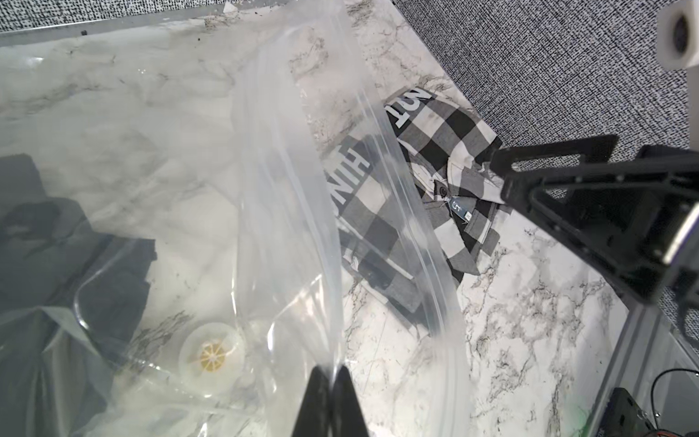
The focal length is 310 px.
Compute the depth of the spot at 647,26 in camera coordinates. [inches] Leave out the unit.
17.2

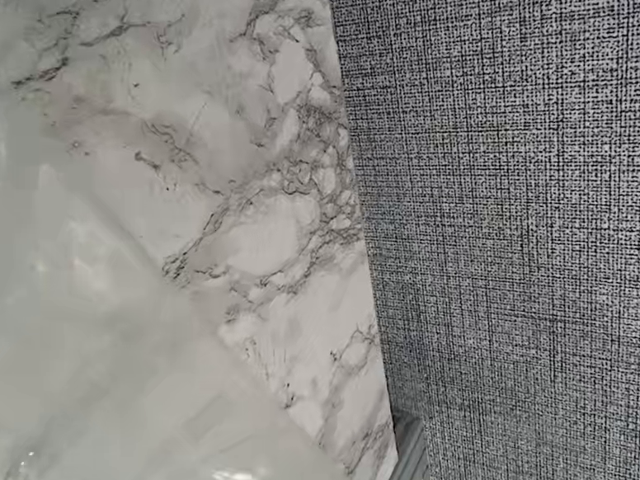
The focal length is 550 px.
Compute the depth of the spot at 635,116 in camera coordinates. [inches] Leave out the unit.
17.4

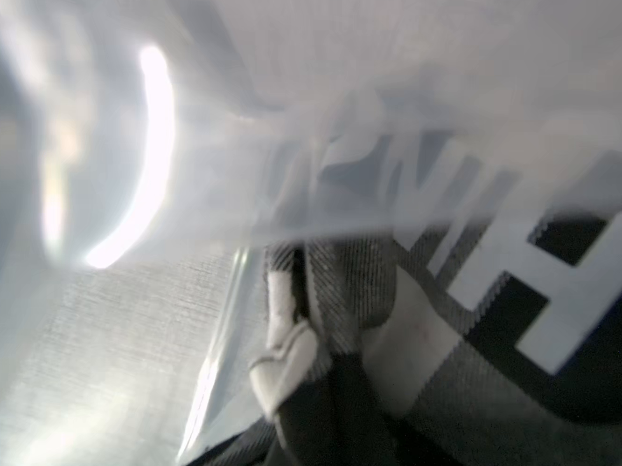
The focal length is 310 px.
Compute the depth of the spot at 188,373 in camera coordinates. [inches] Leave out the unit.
30.0

